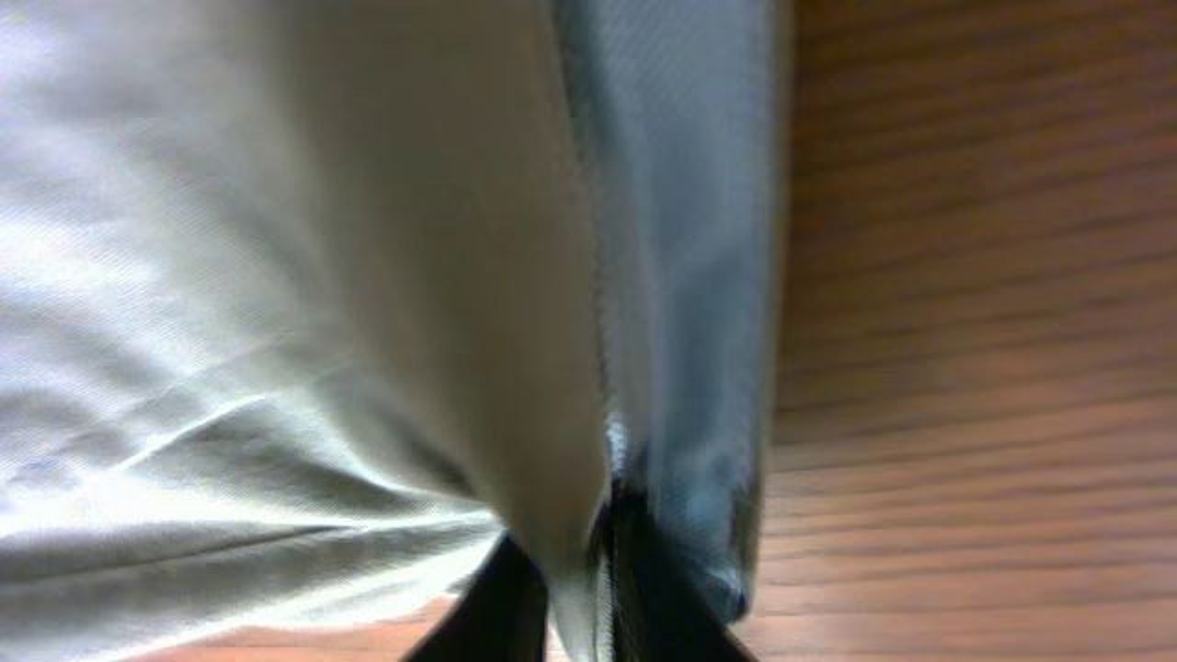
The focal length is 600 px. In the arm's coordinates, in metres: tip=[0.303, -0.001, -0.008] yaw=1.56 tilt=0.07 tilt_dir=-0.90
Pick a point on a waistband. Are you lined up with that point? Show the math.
Waistband: pixel (681, 276)
Spot straight below the gripper: (581, 547)
Gap right in the image ≈ 0.013 m
Gap up in the image ≈ 0.044 m
Image right, in the arm's axes = (cos(yaw), sin(yaw)) = (cos(1.56), sin(1.56)) = (0.011, 1.000)
Image up, in the arm's axes = (-sin(yaw), cos(yaw)) = (-1.000, 0.011)
Move = gap right × image right + gap up × image up = 0.013 × (0.011, 1.000) + 0.044 × (-1.000, 0.011) = (-0.044, 0.013) m
Goal = tip + move = (0.303, -0.001) + (-0.044, 0.013) = (0.259, 0.012) m
Distance to move = √((-0.044)² + 0.013²) = 0.046 m
Lined up (within 0.02 m)? 0.046 ≥ 0.02, so no
